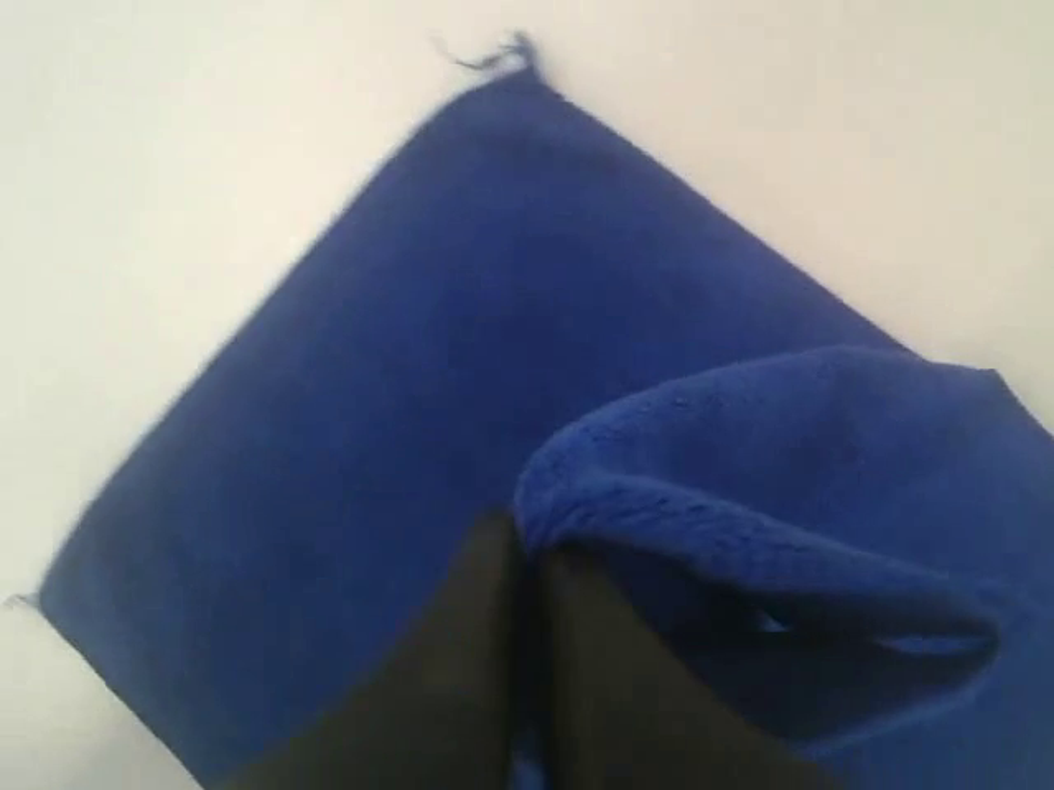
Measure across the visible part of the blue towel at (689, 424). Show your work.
True span ≈ 31.4 cm
Opposite edges: (161, 422), (1039, 426)
Span in the image = √((1039 - 161)² + (426 - 422)²) = 878 px
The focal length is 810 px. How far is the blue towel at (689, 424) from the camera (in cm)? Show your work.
Depth = focal length × true span / span in the image = 810 × 31.4 / 878 = 29.0 cm
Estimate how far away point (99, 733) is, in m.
0.306
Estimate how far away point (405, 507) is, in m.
0.291
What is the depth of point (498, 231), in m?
0.309
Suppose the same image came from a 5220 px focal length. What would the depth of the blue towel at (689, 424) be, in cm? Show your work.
Depth = focal length × true span / span in the image = 5220 × 31.4 / 878 = 186.7 cm
